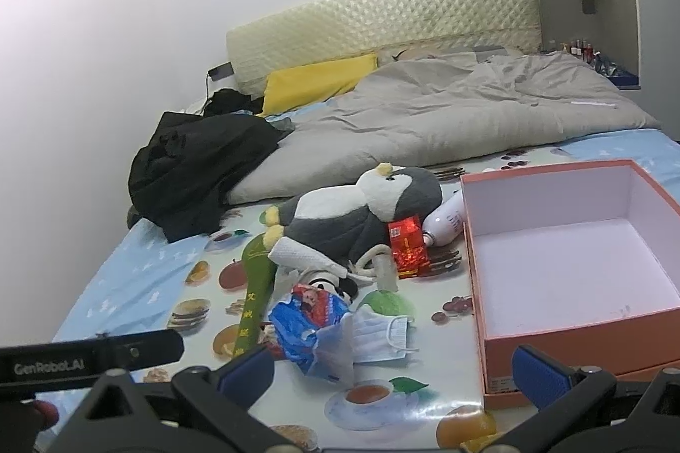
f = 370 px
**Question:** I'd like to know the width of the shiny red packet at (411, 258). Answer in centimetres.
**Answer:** 5 cm.

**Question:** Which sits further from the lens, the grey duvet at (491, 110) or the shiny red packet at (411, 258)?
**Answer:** The grey duvet.

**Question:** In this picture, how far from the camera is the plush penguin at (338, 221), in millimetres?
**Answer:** 605 mm.

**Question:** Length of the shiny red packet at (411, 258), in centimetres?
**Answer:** 10 cm.

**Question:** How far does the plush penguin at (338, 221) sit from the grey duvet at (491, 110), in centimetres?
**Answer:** 52 cm.

